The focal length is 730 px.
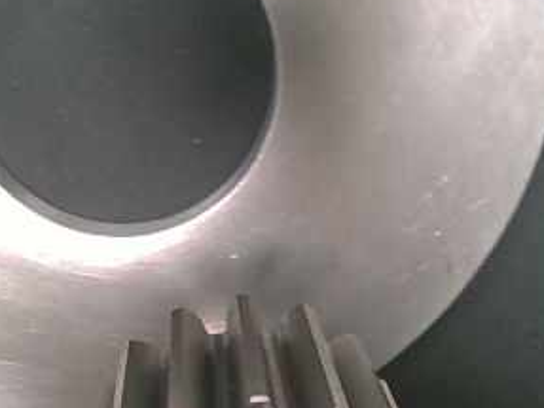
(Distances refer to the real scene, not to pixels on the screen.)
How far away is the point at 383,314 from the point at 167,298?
0.125 ft

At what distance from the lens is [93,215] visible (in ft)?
0.409

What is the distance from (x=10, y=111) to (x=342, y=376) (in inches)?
2.73

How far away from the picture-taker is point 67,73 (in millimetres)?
118

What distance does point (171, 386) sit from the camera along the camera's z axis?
0.079m

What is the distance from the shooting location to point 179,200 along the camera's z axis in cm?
12.5

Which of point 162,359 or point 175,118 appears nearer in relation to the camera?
point 162,359

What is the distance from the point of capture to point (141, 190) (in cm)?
12.4

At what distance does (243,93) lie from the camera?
0.121 m

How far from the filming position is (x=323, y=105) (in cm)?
11.8

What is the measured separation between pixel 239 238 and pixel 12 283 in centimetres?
4.0

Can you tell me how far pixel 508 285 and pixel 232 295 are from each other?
0.171ft

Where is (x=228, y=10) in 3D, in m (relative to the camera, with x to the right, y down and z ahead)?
(-0.007, -0.030, 0.117)

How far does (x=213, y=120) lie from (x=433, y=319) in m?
0.052

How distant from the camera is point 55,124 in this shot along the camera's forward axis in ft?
0.393

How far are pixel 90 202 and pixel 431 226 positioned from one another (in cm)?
5.8

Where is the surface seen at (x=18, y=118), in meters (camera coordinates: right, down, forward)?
(-0.042, -0.014, 0.119)

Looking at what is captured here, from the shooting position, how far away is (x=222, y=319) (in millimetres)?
127

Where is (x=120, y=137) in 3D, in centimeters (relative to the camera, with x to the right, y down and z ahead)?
(-2.5, -1.1, 12.2)
